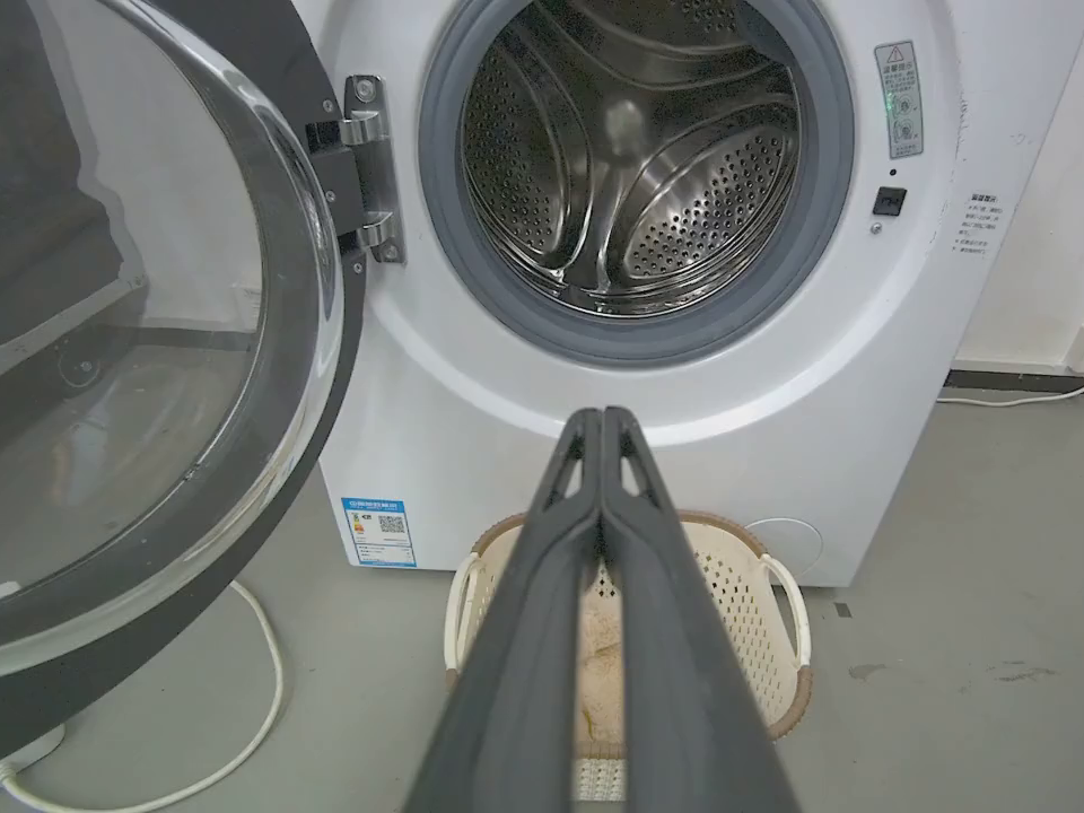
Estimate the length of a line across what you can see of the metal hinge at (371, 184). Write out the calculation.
Physical span ≈ 14.1 cm
Edges: (357, 74), (382, 261)
Span in the image = √((382 − 357)² + (261 − 74)²) = 189 px
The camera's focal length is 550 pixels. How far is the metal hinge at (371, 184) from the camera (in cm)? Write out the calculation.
Distance = focal length × physical span ÷ span in the image = 550 × 14.1 ÷ 189 = 41.0 cm
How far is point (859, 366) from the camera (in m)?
0.50
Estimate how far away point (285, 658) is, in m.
0.59
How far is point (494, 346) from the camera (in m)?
0.52
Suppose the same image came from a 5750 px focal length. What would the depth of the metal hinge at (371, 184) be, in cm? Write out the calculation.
Distance = focal length × physical span ÷ span in the image = 5750 × 14.1 ÷ 189 = 429.0 cm
